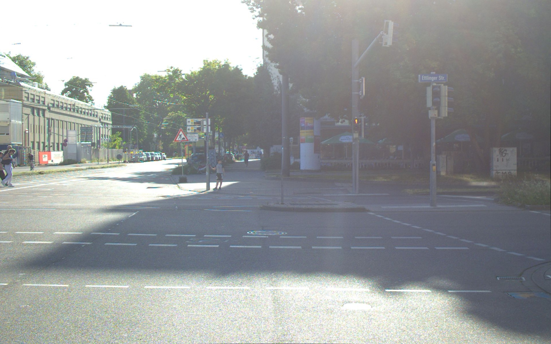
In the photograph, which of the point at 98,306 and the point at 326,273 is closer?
the point at 98,306

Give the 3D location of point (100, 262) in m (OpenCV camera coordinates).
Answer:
(-2.45, 1.33, 13.95)

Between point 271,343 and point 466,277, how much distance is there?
17.8 feet

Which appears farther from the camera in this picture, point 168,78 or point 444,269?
point 168,78

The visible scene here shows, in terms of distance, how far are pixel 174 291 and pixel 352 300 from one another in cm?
206

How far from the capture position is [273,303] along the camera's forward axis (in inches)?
409

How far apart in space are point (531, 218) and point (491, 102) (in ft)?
74.3

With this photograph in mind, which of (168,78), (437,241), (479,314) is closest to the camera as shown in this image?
(479,314)

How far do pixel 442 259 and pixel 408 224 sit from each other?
582 cm

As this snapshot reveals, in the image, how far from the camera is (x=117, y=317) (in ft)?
31.1

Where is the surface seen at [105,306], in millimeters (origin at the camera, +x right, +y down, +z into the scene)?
(-1715, 1394, 10030)

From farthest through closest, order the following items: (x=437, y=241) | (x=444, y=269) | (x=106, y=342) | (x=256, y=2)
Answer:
(x=256, y=2), (x=437, y=241), (x=444, y=269), (x=106, y=342)

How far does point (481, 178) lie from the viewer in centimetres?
4681

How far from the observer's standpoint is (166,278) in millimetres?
12373

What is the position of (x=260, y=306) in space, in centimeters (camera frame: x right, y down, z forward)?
(-14, 142, 1017)

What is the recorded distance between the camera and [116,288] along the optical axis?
11365mm

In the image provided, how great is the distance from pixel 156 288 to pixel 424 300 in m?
3.09

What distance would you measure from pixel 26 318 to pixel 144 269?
4.05 meters

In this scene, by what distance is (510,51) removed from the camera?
41343mm

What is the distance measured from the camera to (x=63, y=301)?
34.0 feet

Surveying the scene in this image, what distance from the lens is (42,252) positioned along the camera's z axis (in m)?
15.1

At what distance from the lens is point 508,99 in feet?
152
